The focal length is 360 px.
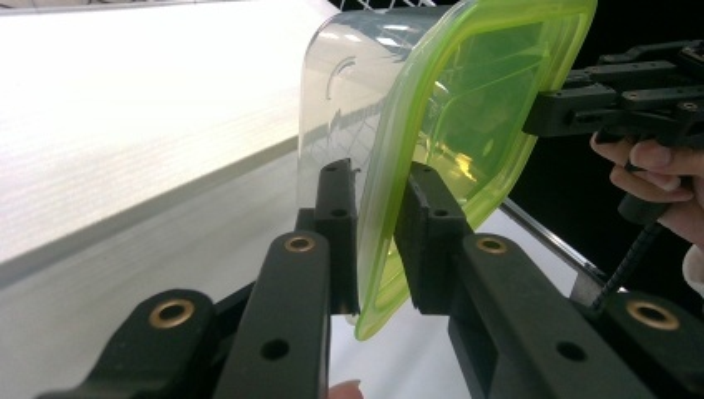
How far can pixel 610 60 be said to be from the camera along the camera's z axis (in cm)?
21.5

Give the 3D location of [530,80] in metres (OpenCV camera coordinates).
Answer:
(0.090, -0.060, 0.180)

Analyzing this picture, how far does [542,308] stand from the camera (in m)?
0.059

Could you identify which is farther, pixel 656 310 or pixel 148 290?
pixel 148 290

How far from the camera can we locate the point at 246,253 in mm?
365

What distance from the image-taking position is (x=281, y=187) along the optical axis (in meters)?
0.433

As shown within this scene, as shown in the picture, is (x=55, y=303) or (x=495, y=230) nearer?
(x=55, y=303)

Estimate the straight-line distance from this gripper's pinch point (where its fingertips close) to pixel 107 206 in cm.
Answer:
11.8

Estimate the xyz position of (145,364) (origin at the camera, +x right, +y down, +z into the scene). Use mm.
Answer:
(-29, 23, 49)

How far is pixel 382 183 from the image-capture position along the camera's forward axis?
9.9 cm

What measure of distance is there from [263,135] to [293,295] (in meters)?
0.165

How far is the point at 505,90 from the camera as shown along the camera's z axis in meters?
0.180

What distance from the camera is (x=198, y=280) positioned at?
0.331 meters

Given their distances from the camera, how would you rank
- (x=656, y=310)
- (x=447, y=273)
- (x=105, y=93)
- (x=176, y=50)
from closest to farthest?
(x=656, y=310)
(x=447, y=273)
(x=105, y=93)
(x=176, y=50)

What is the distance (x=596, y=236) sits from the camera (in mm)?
1161

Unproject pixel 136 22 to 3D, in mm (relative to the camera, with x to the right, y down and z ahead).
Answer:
(-144, -119, 239)

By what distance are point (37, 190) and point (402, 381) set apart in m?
0.329

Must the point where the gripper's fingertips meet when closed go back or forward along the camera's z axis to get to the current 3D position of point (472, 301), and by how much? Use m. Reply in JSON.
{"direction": "back", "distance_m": 0.034}

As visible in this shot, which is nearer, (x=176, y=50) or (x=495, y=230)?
(x=176, y=50)

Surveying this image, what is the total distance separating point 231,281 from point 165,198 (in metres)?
0.193

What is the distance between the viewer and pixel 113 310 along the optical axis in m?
0.292

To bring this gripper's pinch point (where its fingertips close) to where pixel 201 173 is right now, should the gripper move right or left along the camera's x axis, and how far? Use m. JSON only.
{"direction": "left", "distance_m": 0.080}

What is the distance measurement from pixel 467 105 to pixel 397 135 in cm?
10.0

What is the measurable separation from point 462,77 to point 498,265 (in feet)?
0.396

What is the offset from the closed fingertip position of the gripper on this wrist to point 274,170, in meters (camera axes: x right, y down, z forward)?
(-0.100, -0.032, 0.338)

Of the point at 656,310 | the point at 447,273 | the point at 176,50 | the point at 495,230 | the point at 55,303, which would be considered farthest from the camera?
the point at 495,230

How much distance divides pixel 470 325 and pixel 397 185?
0.133ft
